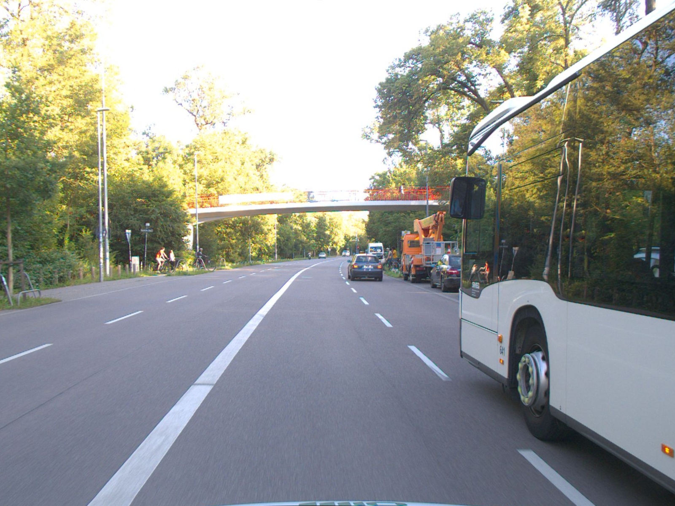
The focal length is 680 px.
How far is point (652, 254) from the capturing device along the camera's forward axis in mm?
5113

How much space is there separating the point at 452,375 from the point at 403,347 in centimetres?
241

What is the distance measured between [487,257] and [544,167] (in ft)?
5.13

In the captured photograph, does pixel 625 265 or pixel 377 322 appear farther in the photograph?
pixel 377 322

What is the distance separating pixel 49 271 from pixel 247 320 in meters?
18.7

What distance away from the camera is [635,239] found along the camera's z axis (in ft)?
17.3

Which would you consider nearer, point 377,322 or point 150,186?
point 377,322

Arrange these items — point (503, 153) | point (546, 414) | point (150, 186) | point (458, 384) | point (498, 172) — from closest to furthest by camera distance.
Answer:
1. point (546, 414)
2. point (503, 153)
3. point (498, 172)
4. point (458, 384)
5. point (150, 186)

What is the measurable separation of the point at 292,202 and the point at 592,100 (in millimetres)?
59876

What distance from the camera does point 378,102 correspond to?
4155cm

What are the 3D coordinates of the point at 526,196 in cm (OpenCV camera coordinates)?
(167, -48, 609)

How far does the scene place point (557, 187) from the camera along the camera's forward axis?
558cm

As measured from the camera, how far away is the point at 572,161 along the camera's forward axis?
239 inches

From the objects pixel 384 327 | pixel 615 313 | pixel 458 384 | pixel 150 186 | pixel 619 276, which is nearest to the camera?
pixel 615 313

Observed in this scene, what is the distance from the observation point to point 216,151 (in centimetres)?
7505

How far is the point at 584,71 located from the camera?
16.3ft

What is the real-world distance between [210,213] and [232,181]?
44.9 feet

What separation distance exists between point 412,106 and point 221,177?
34.0m

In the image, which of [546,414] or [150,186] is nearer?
[546,414]

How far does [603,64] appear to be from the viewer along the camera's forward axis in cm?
475

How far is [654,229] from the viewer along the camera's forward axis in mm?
5054

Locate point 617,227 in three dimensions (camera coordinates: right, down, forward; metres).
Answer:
(2.14, -0.18, 5.27)

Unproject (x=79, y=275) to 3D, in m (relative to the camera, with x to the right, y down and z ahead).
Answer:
(-13.28, 1.08, 34.74)
